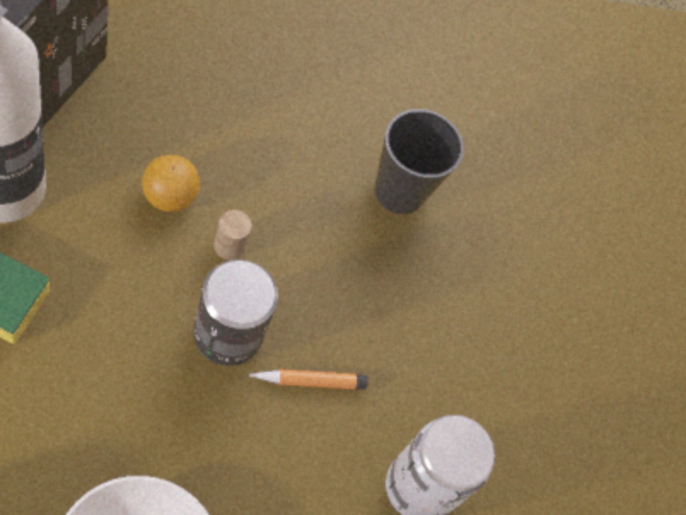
what's the real distance the marker located at [314, 379] to the cylinder located at [232, 234]
No need to be exact.

17 cm

Tell me the distance from the viewpoint to the marker located at [314, 379]. No need to be exact.

115 cm

Depth estimate for the cylinder located at [232, 234], please. No need to be exact.

116 cm

